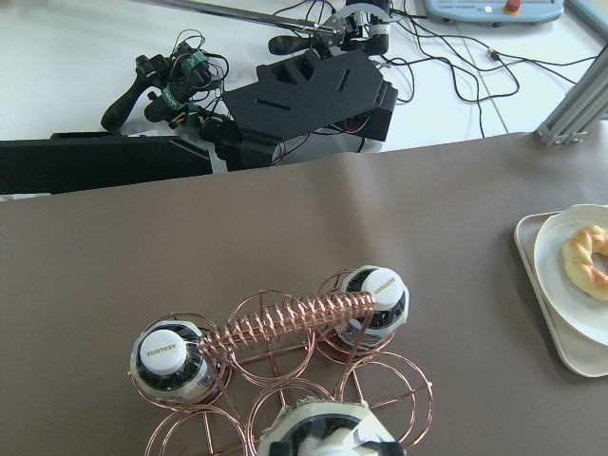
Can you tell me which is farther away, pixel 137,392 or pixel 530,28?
pixel 530,28

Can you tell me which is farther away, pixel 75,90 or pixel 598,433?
pixel 75,90

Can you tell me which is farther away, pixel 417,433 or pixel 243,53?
pixel 243,53

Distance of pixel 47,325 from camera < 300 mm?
no

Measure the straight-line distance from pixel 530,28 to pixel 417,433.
887 mm

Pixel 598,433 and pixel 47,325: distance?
658 mm

